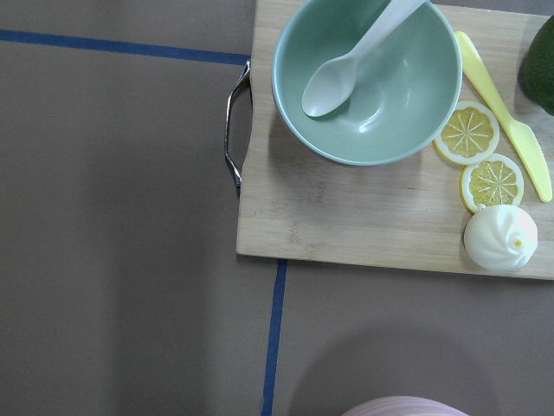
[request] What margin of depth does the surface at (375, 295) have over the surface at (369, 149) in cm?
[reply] 5.9
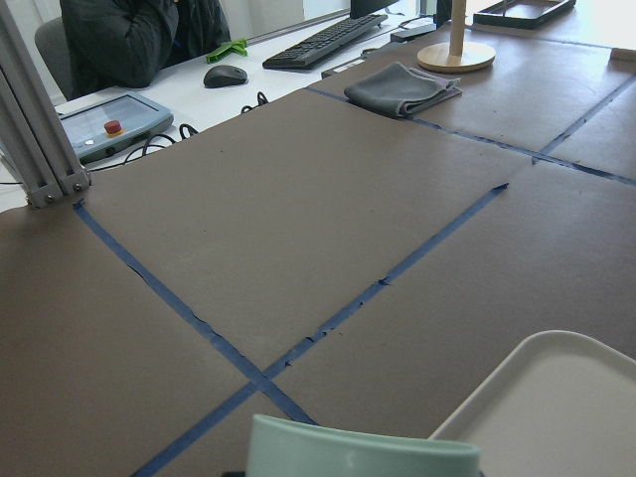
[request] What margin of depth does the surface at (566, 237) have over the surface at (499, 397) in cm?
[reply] 11.4
